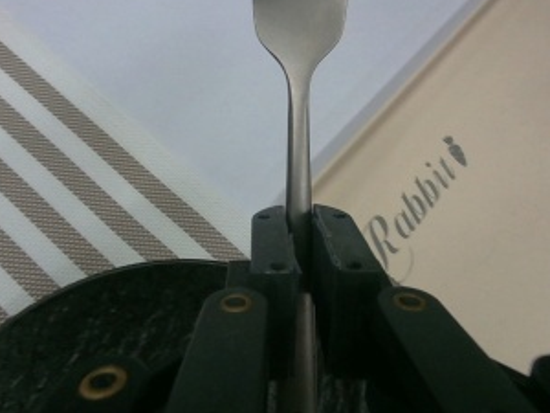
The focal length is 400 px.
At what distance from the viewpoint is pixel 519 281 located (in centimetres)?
21.4

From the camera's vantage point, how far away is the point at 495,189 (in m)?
0.232

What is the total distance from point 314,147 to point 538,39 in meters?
0.193

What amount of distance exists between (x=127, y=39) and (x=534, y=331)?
27.6cm

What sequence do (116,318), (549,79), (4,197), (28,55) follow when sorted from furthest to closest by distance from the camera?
(549,79)
(28,55)
(4,197)
(116,318)

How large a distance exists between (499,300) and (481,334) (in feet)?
0.073

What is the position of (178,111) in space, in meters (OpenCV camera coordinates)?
(-0.054, -0.053, 0.222)

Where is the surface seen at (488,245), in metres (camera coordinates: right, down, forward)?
(0.116, 0.021, 0.218)

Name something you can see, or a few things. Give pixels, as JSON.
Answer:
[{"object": "slim silver metal fork", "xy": [297, 136]}]

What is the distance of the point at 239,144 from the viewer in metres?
0.221

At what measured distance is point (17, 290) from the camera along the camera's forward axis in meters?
0.176

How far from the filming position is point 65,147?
204mm

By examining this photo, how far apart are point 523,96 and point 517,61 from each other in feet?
0.094

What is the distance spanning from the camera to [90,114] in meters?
0.213

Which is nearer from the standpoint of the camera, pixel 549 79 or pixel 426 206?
pixel 426 206

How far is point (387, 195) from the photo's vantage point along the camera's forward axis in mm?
220

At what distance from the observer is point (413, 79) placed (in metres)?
0.246
